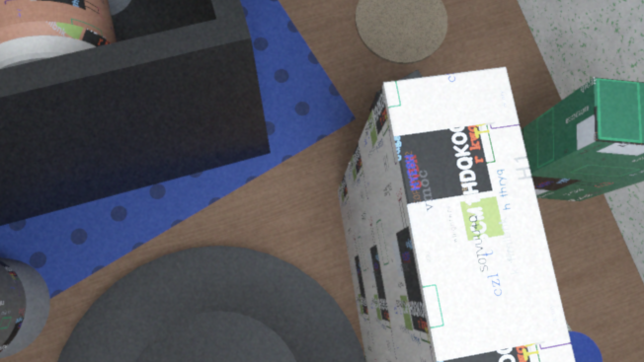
Q: what is distance of the spot at (364,324) to the camera
Answer in centimetres.
A: Roughly 41cm.
Q: Which is the far one, the coaster located at (401,20) or the box located at (454,262)?
A: The coaster.
Q: Check if the spot at (546,186) is closer to camera than the spot at (444,35). Answer yes or no.
A: Yes.
